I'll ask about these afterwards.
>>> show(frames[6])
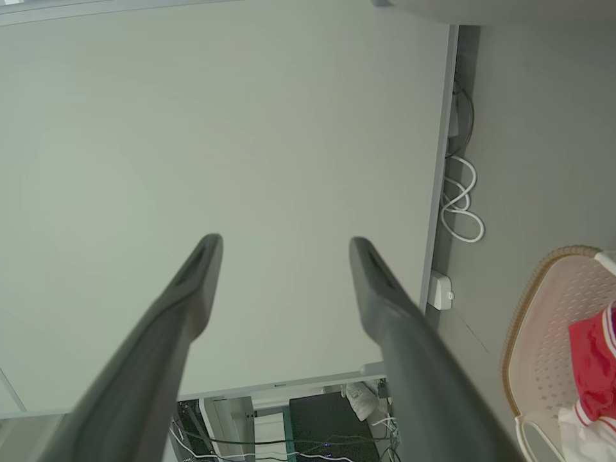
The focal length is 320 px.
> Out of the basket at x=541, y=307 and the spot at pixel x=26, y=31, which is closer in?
the basket at x=541, y=307
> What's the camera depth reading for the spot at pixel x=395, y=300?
0.078 m
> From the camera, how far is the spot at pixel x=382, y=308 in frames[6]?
0.078 m
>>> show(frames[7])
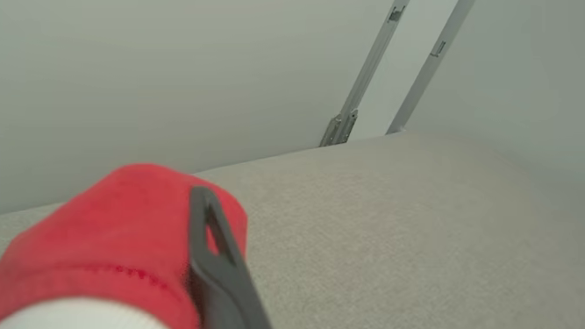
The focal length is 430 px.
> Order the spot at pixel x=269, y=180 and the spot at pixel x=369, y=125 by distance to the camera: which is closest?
the spot at pixel x=269, y=180
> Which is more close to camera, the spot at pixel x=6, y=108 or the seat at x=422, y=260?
the seat at x=422, y=260
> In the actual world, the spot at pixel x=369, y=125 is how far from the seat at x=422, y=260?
0.818 m
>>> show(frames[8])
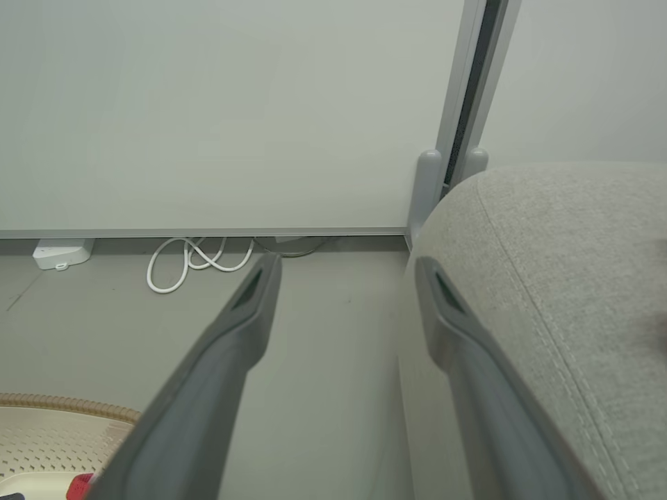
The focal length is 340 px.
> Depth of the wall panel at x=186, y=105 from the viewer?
0.501 m
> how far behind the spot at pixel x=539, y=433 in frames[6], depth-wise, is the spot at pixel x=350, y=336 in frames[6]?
0.474 m
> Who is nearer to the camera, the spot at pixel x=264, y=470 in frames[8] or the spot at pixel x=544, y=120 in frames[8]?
the spot at pixel x=264, y=470 in frames[8]
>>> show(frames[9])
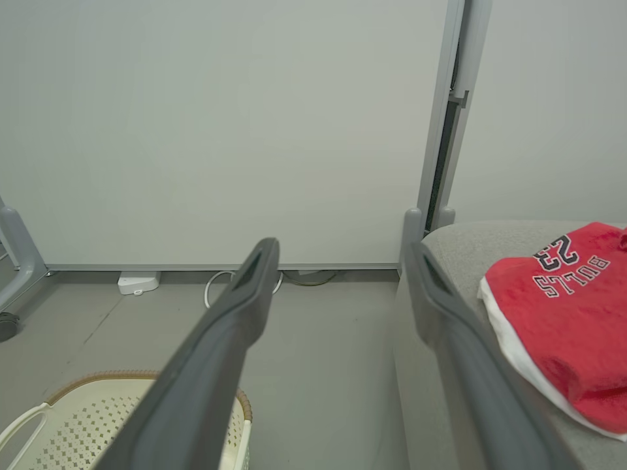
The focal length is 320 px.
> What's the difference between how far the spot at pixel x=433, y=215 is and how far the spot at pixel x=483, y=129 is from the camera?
0.121 m
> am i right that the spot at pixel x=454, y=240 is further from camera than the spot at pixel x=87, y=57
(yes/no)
no
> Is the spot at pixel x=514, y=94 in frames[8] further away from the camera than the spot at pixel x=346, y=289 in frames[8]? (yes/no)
no
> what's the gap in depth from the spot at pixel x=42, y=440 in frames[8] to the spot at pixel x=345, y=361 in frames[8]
0.177 m
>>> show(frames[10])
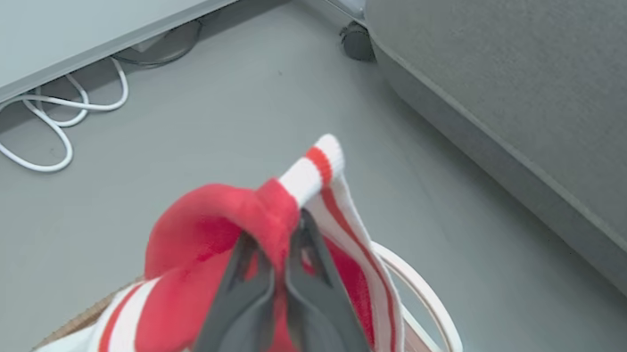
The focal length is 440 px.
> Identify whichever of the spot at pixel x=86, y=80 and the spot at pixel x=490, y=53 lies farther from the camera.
the spot at pixel x=86, y=80
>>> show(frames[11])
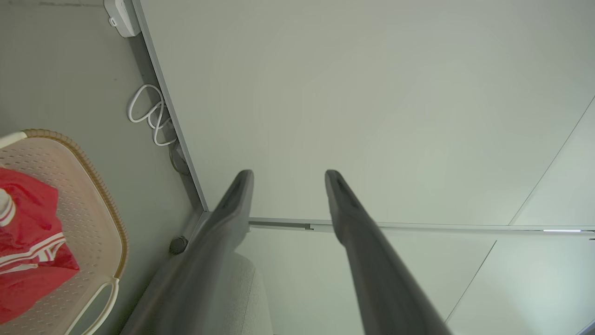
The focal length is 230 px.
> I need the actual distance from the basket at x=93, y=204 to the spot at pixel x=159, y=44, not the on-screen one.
0.428 m
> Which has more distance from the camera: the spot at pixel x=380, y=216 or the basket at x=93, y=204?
the spot at pixel x=380, y=216
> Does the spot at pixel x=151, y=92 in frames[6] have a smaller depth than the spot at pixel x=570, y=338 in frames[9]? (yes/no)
no
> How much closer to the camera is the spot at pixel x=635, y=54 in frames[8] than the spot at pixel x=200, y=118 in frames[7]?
0.342 m
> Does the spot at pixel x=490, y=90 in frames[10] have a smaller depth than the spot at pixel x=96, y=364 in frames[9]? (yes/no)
yes
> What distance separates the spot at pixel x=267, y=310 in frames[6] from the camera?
0.812 m
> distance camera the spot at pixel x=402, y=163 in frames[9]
0.675 m
